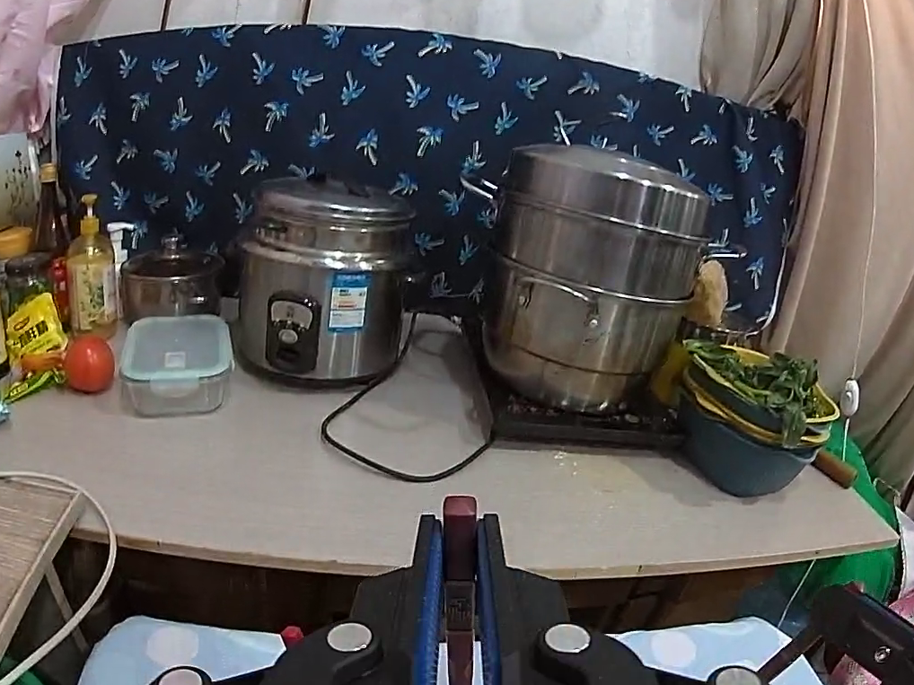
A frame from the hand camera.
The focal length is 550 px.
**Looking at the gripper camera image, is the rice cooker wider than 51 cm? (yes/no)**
no

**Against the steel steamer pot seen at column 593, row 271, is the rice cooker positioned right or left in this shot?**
left

